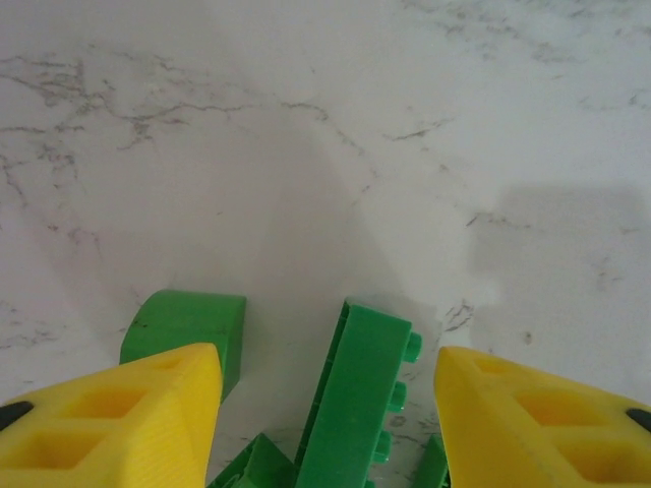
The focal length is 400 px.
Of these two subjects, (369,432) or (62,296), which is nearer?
(369,432)

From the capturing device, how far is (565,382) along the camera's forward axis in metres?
0.07

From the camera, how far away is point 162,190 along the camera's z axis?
0.15 meters

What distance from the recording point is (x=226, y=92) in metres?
0.15

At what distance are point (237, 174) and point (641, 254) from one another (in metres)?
0.16

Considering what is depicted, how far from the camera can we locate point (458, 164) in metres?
0.15

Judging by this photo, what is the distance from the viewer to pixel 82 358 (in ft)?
0.48

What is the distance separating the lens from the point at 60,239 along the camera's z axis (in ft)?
0.49

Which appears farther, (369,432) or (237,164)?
(237,164)

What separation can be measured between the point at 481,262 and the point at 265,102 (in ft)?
0.34

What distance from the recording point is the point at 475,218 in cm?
15.1

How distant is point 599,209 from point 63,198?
205 mm

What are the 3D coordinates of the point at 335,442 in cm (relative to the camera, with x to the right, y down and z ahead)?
(0.3, 5.8, 11.5)

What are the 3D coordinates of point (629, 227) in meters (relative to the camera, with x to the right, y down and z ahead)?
(0.117, -0.006, 0.151)

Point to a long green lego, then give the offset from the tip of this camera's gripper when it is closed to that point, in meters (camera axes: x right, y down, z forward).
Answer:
(361,402), offset (0.010, 0.017, 0.020)

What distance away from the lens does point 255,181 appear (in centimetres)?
15.1

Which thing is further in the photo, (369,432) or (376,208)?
(376,208)

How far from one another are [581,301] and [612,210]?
1.46 inches
